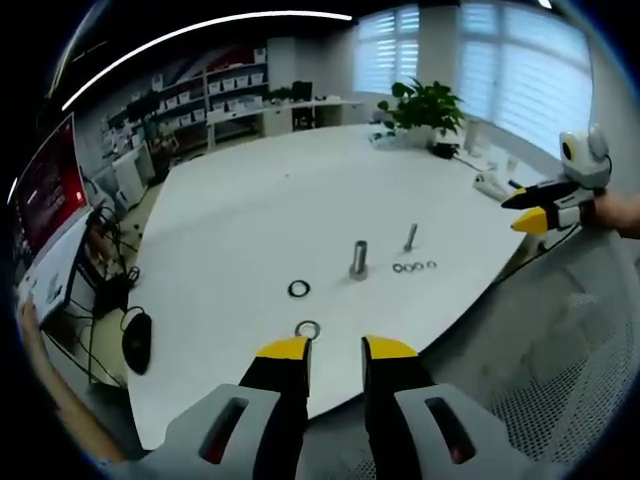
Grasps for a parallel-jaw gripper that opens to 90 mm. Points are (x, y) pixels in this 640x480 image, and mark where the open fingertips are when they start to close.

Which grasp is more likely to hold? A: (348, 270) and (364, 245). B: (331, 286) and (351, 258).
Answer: A

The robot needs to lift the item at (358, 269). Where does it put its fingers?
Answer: [[352, 246], [365, 272]]

